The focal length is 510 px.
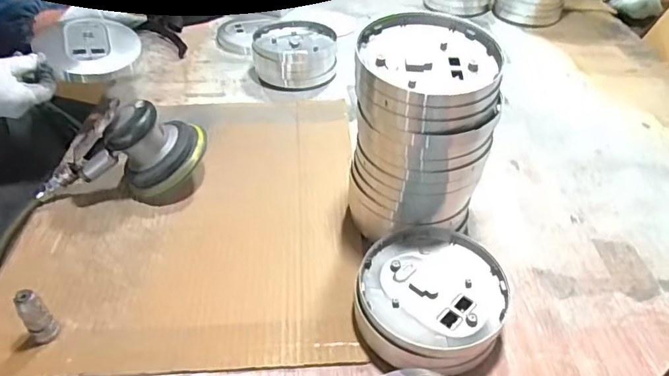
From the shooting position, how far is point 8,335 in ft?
1.53

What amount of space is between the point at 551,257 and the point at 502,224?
0.07m

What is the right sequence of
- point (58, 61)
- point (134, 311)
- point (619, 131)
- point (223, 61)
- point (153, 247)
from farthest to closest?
1. point (223, 61)
2. point (619, 131)
3. point (58, 61)
4. point (153, 247)
5. point (134, 311)

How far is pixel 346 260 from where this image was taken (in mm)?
537

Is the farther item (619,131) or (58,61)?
(619,131)

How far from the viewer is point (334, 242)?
0.56m

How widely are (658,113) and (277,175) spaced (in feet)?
1.91

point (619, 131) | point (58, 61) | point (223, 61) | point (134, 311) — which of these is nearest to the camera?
point (134, 311)

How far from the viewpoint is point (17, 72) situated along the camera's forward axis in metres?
0.61

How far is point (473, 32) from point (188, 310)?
0.39 m

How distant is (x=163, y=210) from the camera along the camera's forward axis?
0.59 m

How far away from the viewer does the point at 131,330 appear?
47.9 cm

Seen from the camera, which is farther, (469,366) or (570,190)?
(570,190)

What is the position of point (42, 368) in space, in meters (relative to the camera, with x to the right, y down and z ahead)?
(-0.257, 0.159, 0.445)

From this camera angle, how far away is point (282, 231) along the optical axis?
1.895ft

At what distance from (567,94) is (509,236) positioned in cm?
35.4

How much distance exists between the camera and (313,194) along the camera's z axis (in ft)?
2.02

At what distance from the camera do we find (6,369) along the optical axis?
17.35 inches

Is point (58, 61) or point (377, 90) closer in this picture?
point (377, 90)

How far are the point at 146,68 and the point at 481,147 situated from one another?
23.17 inches

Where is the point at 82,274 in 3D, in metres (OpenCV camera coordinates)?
(-0.258, 0.089, 0.519)

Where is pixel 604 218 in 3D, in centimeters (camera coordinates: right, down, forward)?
(32.2, 3.7, 60.3)

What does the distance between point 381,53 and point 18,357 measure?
0.43 m
